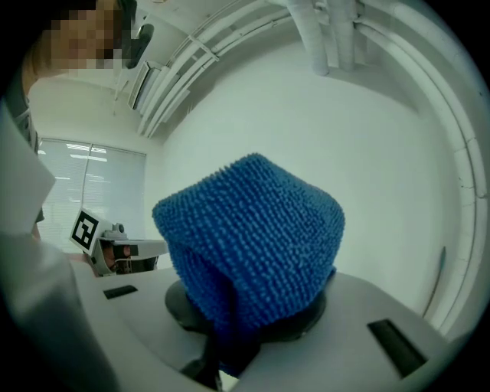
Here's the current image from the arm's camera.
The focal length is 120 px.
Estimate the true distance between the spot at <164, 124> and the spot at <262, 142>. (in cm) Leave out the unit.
264.0

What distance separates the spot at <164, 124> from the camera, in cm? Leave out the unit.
205.2

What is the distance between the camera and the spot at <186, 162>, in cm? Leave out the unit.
128.6

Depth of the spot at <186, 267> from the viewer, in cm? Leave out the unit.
4.7

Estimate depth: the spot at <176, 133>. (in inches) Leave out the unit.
64.1

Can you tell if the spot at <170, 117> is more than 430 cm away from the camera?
no

